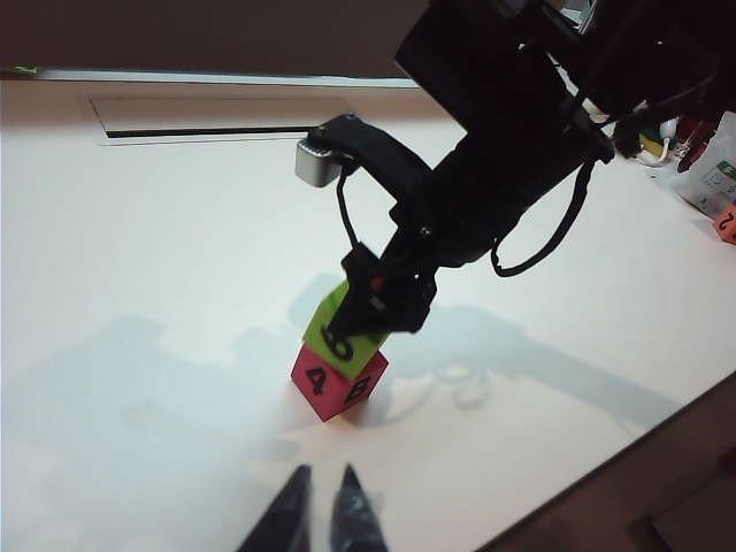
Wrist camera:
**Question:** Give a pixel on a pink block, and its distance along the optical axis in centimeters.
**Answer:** <332, 384>, 39.5cm

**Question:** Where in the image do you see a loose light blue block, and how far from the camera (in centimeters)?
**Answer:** No loose light blue block in view, so I can't say.

